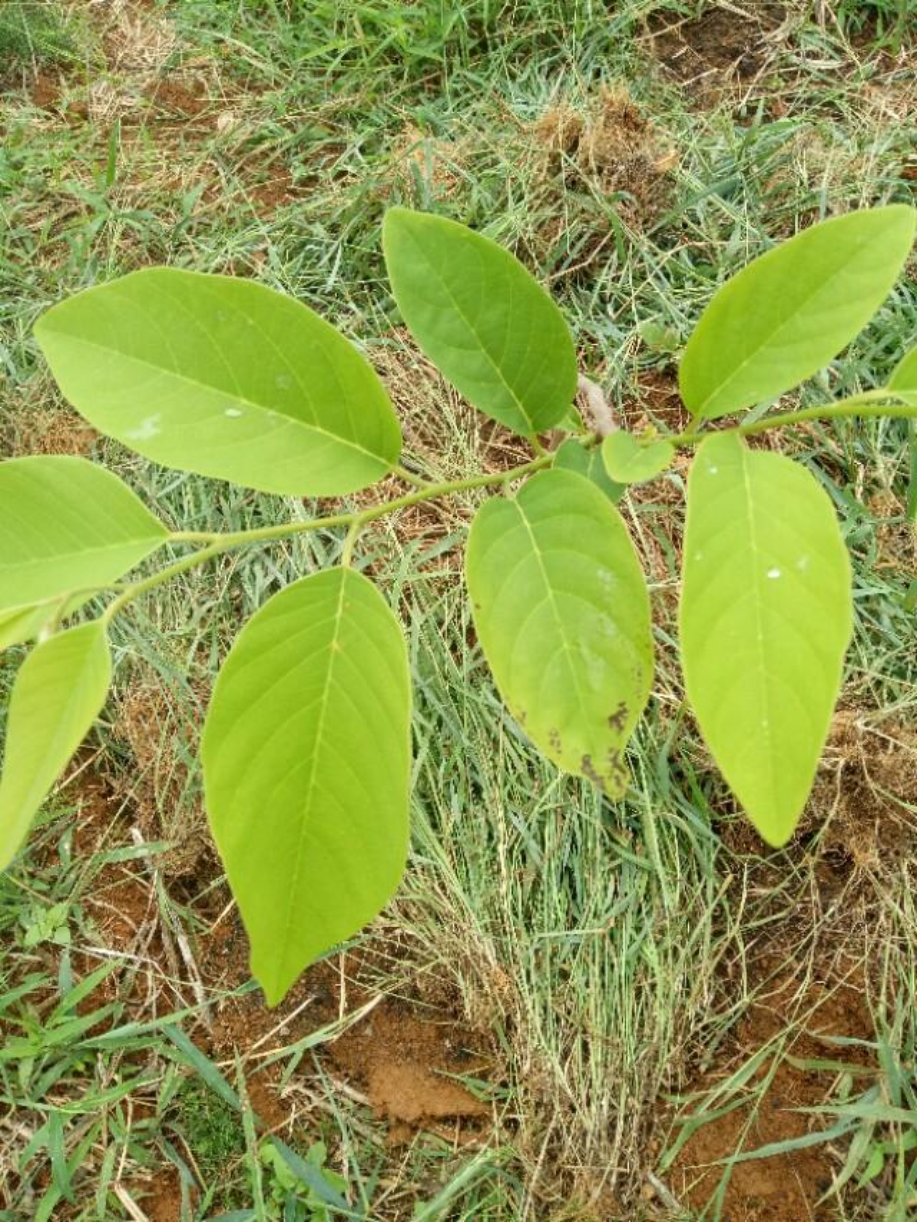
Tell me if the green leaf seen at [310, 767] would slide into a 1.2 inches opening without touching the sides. No
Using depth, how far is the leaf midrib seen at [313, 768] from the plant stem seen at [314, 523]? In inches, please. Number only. 3.4
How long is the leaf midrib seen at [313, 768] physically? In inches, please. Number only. 4.7
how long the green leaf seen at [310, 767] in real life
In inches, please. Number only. 4.7
